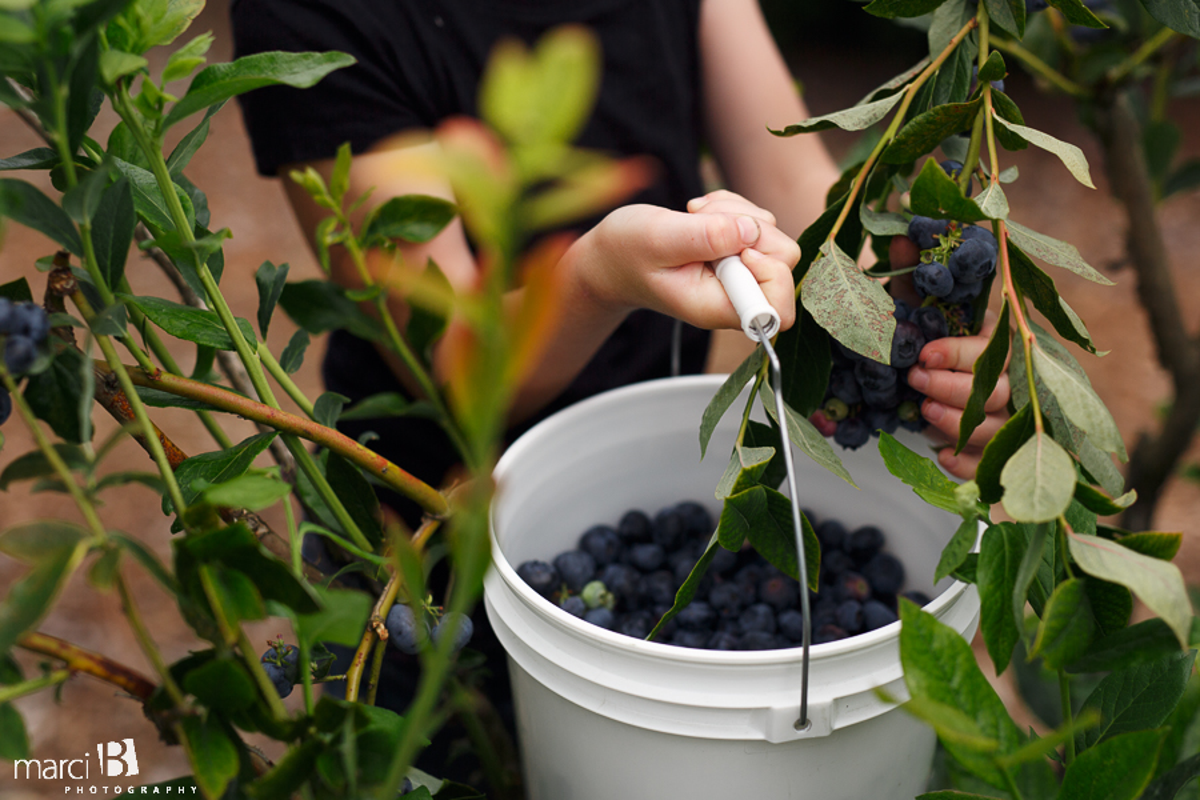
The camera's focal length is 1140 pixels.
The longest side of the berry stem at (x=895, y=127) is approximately 13.9 cm.
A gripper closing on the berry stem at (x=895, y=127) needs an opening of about 0.4 cm.
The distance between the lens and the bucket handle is 43.7 cm.
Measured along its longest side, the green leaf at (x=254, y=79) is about 6.8 cm.
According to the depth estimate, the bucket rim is 46.5 cm from the camera.
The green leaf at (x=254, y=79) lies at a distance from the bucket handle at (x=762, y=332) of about 20.4 cm.
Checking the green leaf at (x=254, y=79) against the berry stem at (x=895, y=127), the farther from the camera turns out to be the berry stem.
